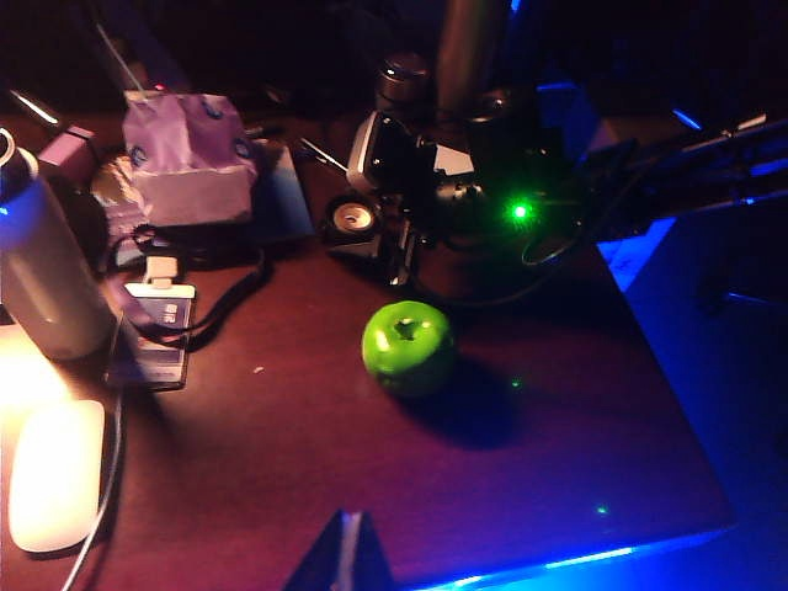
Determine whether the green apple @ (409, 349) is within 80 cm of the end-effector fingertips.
yep
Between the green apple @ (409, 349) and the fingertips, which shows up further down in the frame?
the fingertips
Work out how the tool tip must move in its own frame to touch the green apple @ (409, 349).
right 1.0 cm; down 17.3 cm; forward 30.5 cm
